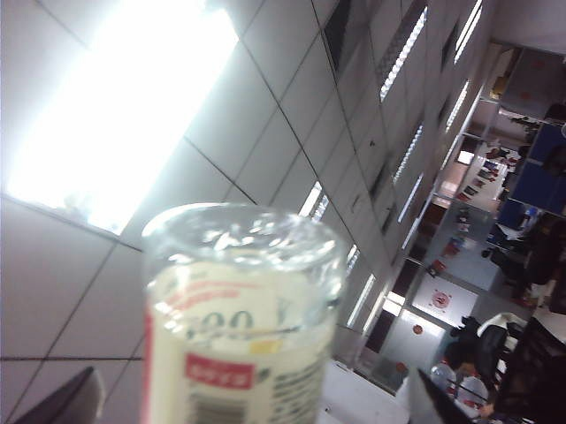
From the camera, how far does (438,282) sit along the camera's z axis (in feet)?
21.122

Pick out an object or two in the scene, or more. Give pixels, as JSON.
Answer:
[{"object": "plastic bottle", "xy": [243, 319]}]

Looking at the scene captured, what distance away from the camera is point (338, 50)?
108.64 inches

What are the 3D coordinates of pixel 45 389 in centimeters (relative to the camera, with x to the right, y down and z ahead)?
(-116.2, 84.1, 190.6)

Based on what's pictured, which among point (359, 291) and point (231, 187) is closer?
point (231, 187)

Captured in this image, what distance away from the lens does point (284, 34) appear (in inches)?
87.62

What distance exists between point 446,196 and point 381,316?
227.4 centimetres

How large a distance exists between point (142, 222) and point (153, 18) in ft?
2.997

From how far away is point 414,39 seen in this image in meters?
3.737

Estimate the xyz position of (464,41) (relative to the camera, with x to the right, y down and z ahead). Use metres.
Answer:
(2.158, -2.135, 5.000)

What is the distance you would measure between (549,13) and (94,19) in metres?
5.943

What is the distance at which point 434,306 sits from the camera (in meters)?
6.393

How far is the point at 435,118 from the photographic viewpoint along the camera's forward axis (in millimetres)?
5382

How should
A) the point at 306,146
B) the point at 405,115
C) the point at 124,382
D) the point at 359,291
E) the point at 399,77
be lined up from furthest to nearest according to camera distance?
the point at 359,291 > the point at 405,115 > the point at 399,77 > the point at 306,146 > the point at 124,382

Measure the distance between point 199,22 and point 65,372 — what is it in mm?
1760

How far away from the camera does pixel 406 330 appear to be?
654.2cm

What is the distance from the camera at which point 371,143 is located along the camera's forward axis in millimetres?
3987

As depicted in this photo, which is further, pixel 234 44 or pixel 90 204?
pixel 234 44
